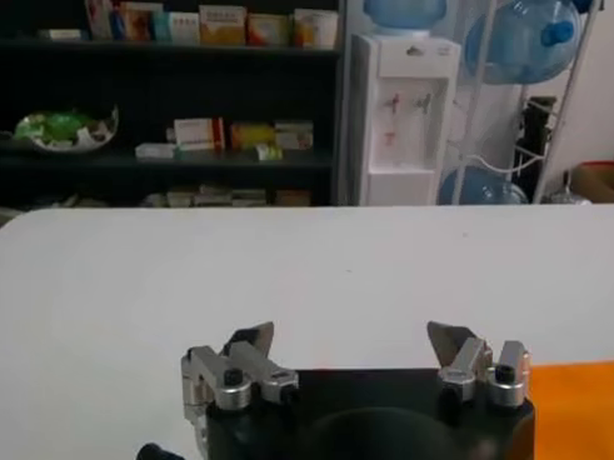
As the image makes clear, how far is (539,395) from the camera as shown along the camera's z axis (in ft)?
0.804

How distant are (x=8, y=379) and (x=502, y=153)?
1.961 metres

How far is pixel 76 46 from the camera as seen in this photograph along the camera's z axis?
135.1 cm

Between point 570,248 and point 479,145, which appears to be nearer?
point 570,248

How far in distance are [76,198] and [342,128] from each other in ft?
3.863

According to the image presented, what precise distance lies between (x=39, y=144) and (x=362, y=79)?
1113 mm

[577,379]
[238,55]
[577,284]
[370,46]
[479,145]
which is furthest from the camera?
[479,145]

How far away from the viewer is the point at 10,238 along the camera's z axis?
16.27 inches

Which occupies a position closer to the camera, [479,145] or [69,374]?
[69,374]

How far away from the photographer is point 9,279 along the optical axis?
35.6cm

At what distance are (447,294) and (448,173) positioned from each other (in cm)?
150.4

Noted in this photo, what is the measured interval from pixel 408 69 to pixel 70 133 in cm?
114.3

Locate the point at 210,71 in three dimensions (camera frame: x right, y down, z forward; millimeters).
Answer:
(-364, -603, 1598)

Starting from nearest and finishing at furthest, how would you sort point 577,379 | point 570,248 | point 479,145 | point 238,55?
point 577,379, point 570,248, point 238,55, point 479,145

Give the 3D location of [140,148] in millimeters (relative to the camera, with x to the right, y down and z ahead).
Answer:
(-607, -300, 1553)

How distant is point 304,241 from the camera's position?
40.4 centimetres

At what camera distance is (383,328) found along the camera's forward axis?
0.985 ft

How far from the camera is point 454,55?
4.125 ft

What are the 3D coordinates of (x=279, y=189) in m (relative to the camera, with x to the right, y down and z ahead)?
(-0.119, -0.180, 1.847)

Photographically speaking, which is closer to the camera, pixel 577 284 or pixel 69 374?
pixel 69 374

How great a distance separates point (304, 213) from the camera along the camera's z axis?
45.6 centimetres

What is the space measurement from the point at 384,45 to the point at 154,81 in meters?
0.900

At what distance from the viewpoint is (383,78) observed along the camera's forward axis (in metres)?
1.278
